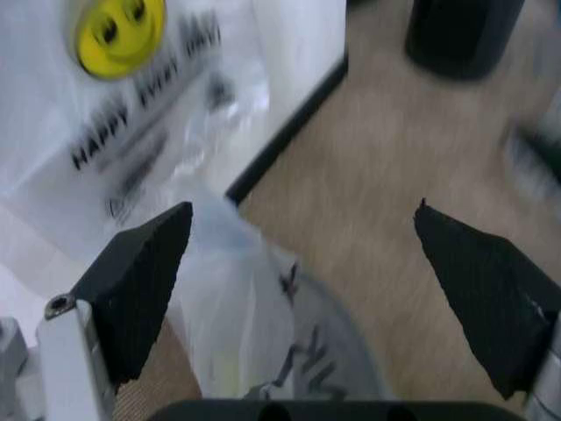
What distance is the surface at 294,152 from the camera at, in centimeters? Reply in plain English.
The distance between the lens and the surface at 294,152 is 72.6 centimeters.
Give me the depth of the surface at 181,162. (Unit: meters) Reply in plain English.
The depth of the surface at 181,162 is 0.396 meters.
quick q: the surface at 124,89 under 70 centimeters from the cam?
yes
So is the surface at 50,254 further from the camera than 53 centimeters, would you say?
no
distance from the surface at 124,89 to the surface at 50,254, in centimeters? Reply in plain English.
Measured point to point, the surface at 124,89 and the surface at 50,254 are 14.5 centimeters apart.
